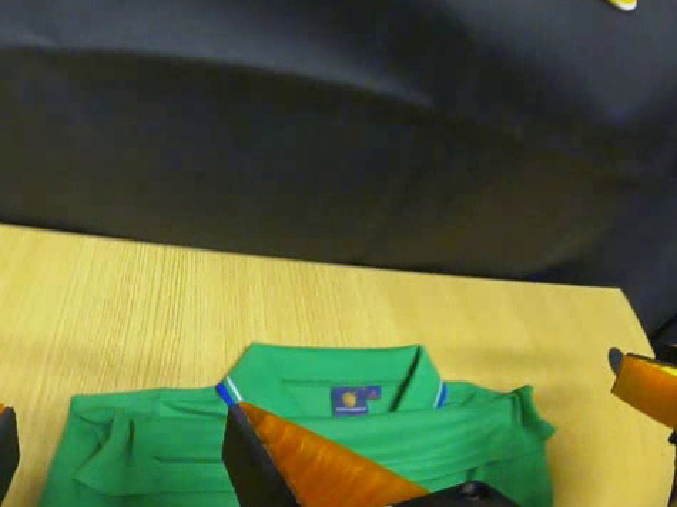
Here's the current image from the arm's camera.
Q1. Can you tell me whether the spot at (56,190) or the spot at (341,208) is closer to the camera?
A1. spot at (56,190)

Q2. quick q: the spot at (452,143) under 10 cm from the cam?
A2. No

Q3. What's the distance from my viewpoint to the spot at (214,462)? I need it in centimeters. Digits only.
A3. 22.4

Q4. Which has more distance from the camera: the spot at (167,494) or the spot at (516,194)?
A4. spot at (516,194)

Q5. In this picture, how far from the camera is the spot at (389,274)? I need it in centimeters. Digits only.
A5. 41.4

